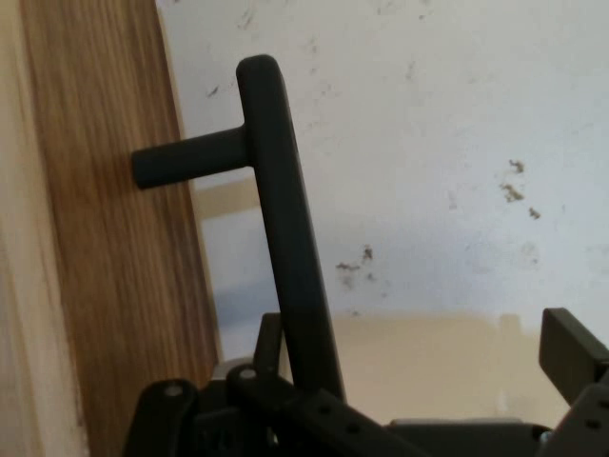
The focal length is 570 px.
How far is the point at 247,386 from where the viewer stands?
12.6 centimetres

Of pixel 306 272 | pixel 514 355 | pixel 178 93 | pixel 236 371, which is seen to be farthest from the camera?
pixel 178 93

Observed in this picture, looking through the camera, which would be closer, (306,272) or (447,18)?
(306,272)

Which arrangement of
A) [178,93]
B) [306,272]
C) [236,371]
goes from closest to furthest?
[236,371], [306,272], [178,93]

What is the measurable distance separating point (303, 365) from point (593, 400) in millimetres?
82

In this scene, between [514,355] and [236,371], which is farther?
[514,355]

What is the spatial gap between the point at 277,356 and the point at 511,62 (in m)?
0.165

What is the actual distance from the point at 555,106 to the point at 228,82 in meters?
0.139

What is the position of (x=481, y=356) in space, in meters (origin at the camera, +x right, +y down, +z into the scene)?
(0.071, 0.052, 0.233)

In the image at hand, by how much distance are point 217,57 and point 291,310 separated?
5.58 inches

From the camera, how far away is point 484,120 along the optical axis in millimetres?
239

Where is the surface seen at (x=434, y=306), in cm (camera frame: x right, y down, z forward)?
(5.3, 3.2, 23.8)

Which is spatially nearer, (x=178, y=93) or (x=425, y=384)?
(x=425, y=384)

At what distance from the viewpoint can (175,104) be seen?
26.5 cm

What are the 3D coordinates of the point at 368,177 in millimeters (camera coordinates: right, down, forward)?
(27, -22, 247)

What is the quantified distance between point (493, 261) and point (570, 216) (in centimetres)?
3.4

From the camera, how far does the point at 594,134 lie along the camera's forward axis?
231 millimetres

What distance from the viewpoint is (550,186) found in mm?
233

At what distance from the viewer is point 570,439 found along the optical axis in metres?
0.099

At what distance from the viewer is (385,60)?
24.9cm

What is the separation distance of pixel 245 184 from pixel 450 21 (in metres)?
0.112

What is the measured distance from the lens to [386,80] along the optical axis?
0.814 feet

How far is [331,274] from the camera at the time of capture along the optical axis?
9.72 inches
